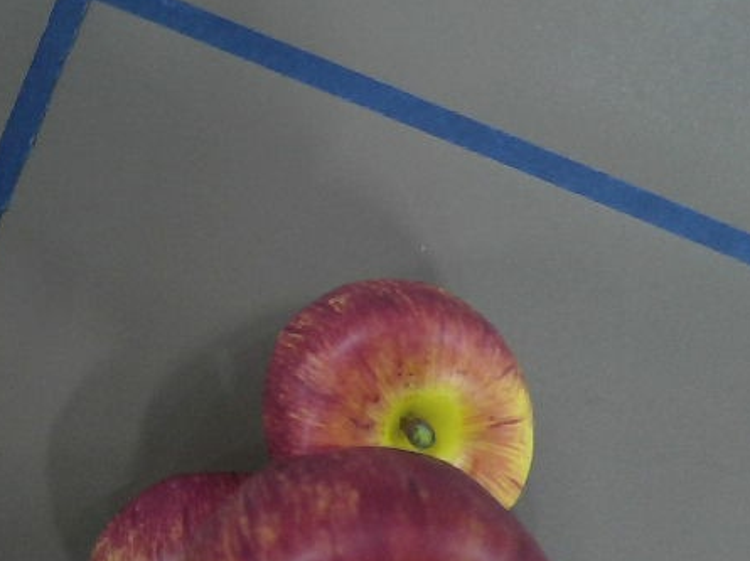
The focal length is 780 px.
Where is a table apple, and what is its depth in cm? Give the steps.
Position in the image: (403, 388)
Endpoints: (274, 353), (532, 411)
Span in the image = sqrt((532 - 274)^2 + (411 - 353)^2) = 264 px
Physical span ≈ 6.8 cm
Distance from the camera = focal length * physical span / span in the image = 780 * 6.8 / 264 = 20.1 cm
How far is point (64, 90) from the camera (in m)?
0.246
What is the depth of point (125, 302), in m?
0.247
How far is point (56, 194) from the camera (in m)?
0.246
